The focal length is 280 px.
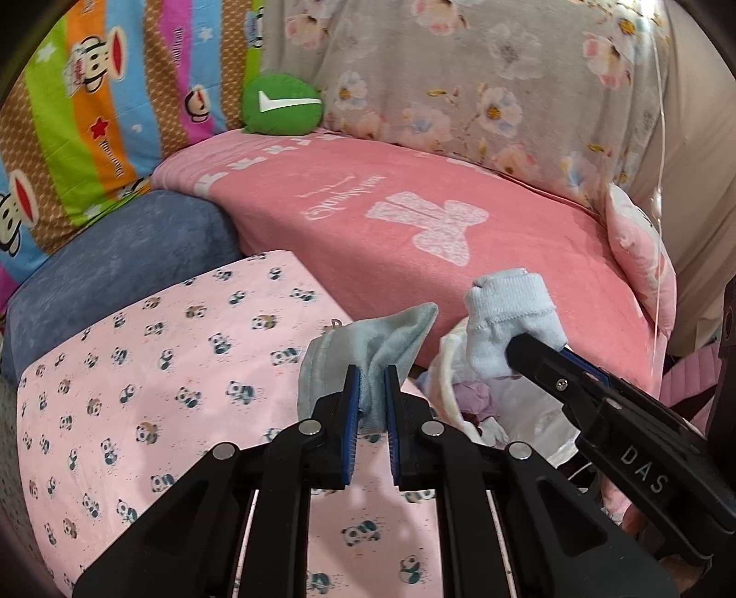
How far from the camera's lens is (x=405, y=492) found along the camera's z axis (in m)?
0.24

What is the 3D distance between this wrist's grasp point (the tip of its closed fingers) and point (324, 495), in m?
0.19

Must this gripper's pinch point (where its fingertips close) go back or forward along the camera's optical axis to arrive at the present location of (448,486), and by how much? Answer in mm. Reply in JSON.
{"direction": "back", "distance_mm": 77}

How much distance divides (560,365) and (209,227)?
0.75 metres

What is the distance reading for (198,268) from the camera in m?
0.62

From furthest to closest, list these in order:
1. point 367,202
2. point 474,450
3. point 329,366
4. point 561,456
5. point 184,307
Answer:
point 367,202 > point 184,307 > point 561,456 > point 329,366 > point 474,450

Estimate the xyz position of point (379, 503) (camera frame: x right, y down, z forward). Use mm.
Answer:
(5, 200, 229)

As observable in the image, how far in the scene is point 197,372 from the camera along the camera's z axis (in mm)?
300

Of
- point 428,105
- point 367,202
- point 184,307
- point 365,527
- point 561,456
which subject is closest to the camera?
point 365,527

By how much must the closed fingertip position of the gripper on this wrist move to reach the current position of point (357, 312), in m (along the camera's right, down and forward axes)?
(-0.033, -0.014, 0.433)

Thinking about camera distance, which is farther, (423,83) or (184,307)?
(423,83)

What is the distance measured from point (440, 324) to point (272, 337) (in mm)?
279

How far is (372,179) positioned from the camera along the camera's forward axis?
67.0cm

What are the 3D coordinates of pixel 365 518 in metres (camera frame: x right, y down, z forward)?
(-0.008, 0.211, 0.216)

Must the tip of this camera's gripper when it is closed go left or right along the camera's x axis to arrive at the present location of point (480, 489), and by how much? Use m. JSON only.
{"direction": "right", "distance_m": 0.024}

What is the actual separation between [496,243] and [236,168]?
27.37 inches

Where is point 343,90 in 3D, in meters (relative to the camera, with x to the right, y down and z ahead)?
(-0.122, -0.823, 0.879)

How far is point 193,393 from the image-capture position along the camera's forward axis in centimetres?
27.8

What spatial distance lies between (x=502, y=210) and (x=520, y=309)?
631 millimetres

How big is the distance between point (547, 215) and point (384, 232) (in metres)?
0.54

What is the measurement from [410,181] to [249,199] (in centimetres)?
40.4

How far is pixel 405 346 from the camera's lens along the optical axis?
0.13 m

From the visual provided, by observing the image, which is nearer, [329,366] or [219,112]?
[329,366]

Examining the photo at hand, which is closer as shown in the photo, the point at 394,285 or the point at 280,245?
the point at 394,285

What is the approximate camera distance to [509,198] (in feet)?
2.36

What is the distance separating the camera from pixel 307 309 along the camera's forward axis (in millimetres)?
402

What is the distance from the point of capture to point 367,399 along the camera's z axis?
12.1cm
